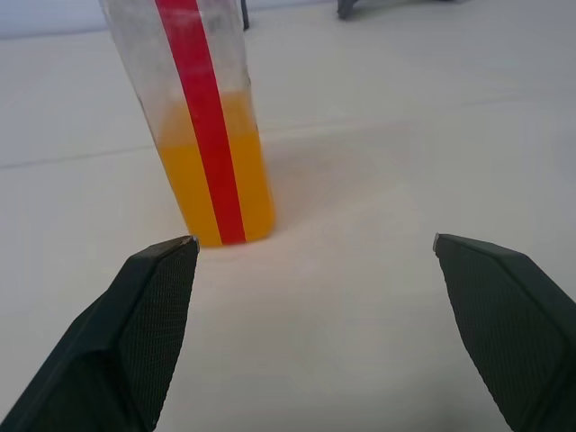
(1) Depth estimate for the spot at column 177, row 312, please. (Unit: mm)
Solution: I'd say 84 millimeters.
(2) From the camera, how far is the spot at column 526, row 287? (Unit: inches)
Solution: Looks like 2.6 inches.
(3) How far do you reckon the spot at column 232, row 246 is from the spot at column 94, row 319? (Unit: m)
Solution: That's roughly 0.116 meters.
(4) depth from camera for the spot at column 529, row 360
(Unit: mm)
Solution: That's 64 millimeters.
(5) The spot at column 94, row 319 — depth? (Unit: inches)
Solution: Maybe 2.4 inches.
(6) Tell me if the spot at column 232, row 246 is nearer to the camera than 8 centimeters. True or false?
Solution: false
